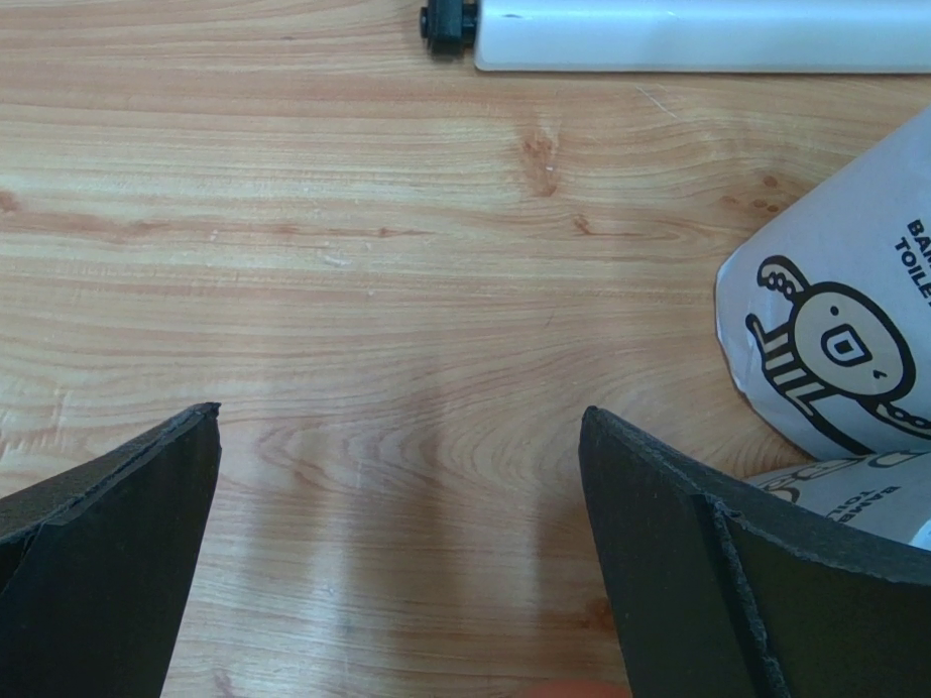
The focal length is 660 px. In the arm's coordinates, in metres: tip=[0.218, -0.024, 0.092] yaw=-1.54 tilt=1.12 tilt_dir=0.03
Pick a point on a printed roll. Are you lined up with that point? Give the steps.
Printed roll: at (880, 287)
Going straight down, the gripper lands at: (401, 453)
Error right in the image ~ 0.120 m
Error up in the image ~ 0.035 m
Image right, in the arm's axes = (cos(yaw), sin(yaw)) = (cos(-1.54), sin(-1.54)) = (0.031, -1.000)
Image up, in the arm's axes = (-sin(yaw), cos(yaw)) = (1.000, 0.031)
Move = error right * image right + error up * image up = 0.120 * (0.031, -1.000) + 0.035 * (1.000, 0.031) = (0.039, -0.119) m
Goal = tip + move = (0.218, -0.024) + (0.039, -0.119) = (0.257, -0.143) m
Distance to move = sqrt(0.039**2 + (-0.119)**2) = 0.125 m
Lined up (within 0.02 m)? 0.125 >= 0.02, so no
